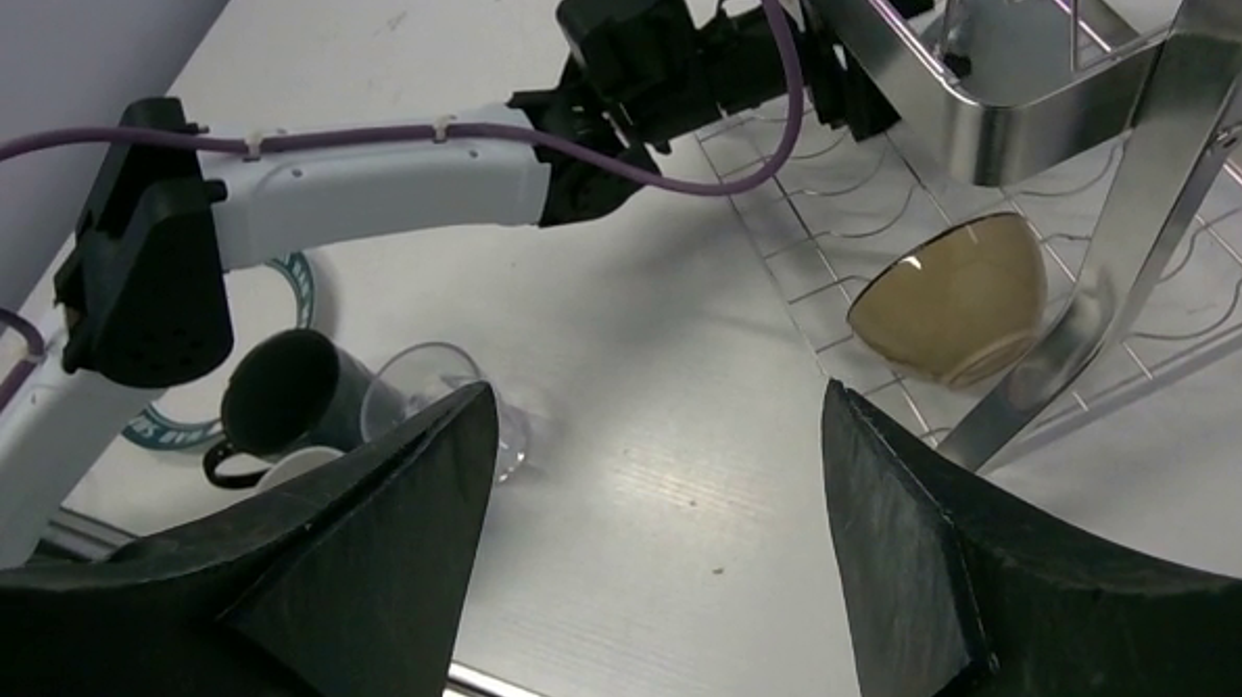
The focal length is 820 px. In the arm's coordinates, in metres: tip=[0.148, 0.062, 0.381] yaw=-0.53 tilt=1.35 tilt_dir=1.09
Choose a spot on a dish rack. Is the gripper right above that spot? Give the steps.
Dish rack: at (1044, 122)
Where the gripper would land: (845, 624)
Gap right in the image ≈ 0.082 m
Gap up in the image ≈ 0.069 m
Image right, in the arm's axes = (cos(yaw), sin(yaw)) = (cos(-0.53), sin(-0.53)) = (0.863, -0.506)
Image up, in the arm's axes = (-sin(yaw), cos(yaw)) = (0.506, 0.863)
Move = gap right * image right + gap up * image up = 0.082 * (0.863, -0.506) + 0.069 * (0.506, 0.863) = (0.106, 0.018) m
Target = tip + move = (0.148, 0.062) + (0.106, 0.018) = (0.254, 0.080) m
Distance to move = sqrt(0.106^2 + 0.018^2) = 0.108 m
Lined up (within 0.02 m)? 0.108 >= 0.02, so no
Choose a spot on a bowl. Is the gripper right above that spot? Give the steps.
Bowl: at (950, 299)
Where the gripper would land: (845, 624)
Gap right in the image ≈ 0.076 m
Gap up in the image ≈ 0.140 m
Image right, in the arm's axes = (cos(yaw), sin(yaw)) = (cos(-0.53), sin(-0.53)) = (0.863, -0.506)
Image up, in the arm's axes = (-sin(yaw), cos(yaw)) = (0.506, 0.863)
Move = gap right * image right + gap up * image up = 0.076 * (0.863, -0.506) + 0.140 * (0.506, 0.863) = (0.136, 0.082) m
Target = tip + move = (0.148, 0.062) + (0.136, 0.082) = (0.284, 0.144) m
Distance to move = sqrt(0.136^2 + 0.082^2) = 0.159 m
Lined up (within 0.02 m)? 0.159 >= 0.02, so no
